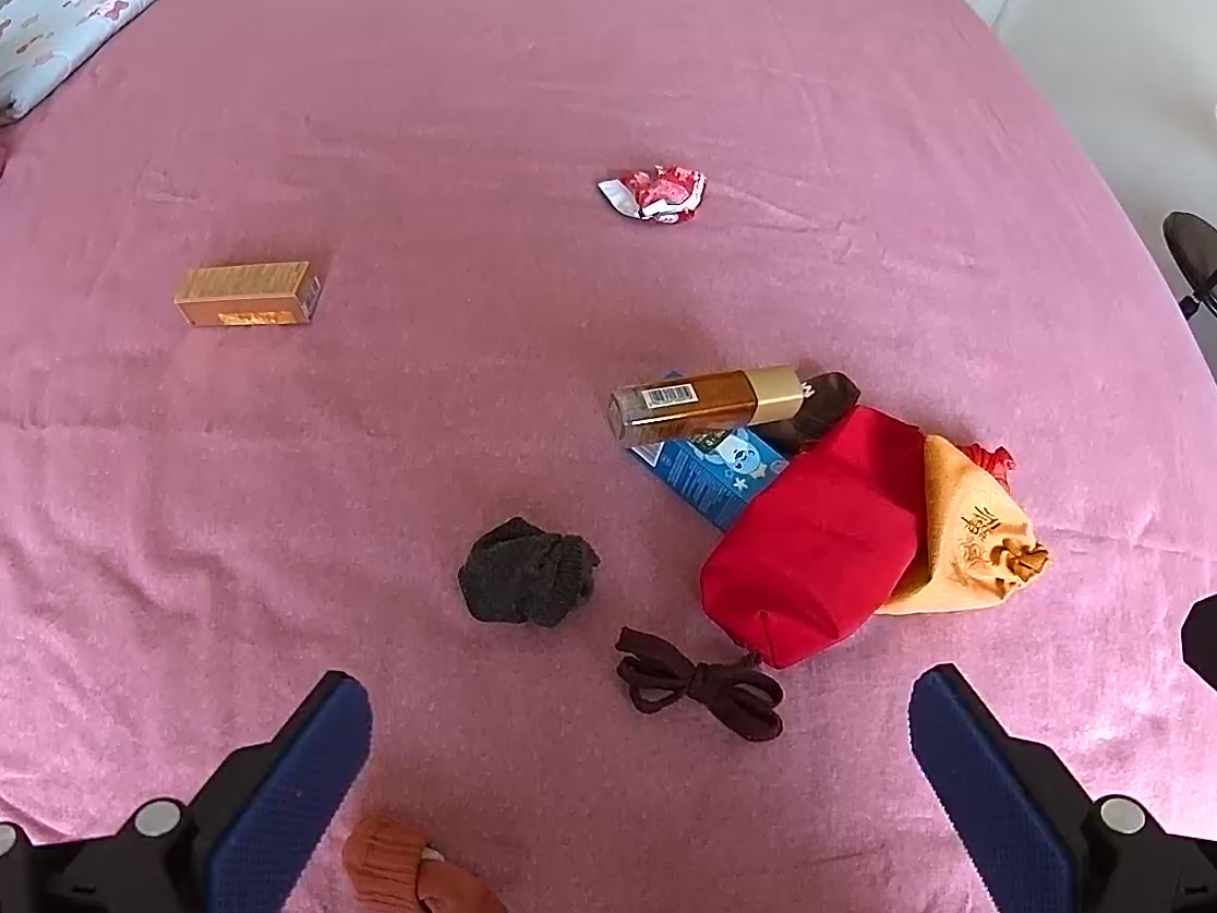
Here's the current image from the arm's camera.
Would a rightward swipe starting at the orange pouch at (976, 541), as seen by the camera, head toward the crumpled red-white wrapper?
no
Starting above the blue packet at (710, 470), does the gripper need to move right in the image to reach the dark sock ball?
no
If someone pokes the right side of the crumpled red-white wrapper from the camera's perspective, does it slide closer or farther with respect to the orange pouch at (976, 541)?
farther
